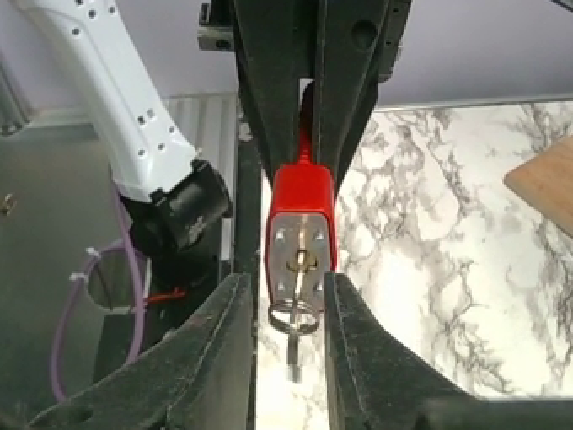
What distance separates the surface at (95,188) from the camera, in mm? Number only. 793
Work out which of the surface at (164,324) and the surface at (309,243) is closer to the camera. surface at (309,243)
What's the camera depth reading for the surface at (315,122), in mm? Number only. 211
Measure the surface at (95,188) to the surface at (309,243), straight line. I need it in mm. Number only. 661
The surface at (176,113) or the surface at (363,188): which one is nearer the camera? surface at (363,188)
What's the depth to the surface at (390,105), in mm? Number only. 903
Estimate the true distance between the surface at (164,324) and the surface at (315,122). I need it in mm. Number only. 489
